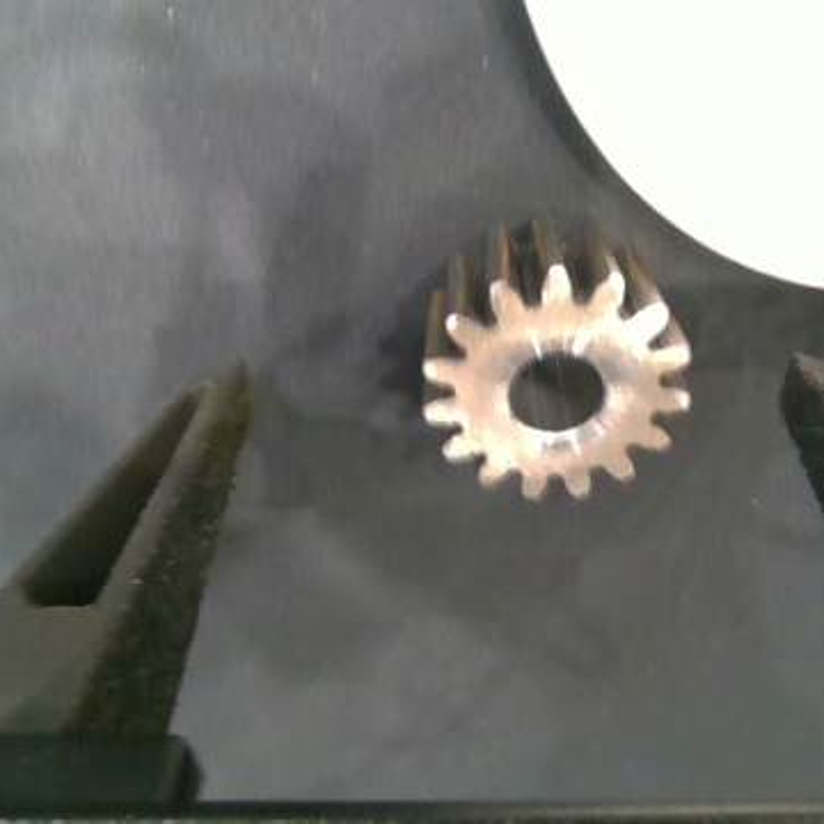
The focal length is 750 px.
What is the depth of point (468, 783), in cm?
22.0
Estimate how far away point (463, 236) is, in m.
0.128
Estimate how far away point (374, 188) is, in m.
0.124
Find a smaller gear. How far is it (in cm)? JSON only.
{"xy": [525, 351], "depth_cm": 10.8}
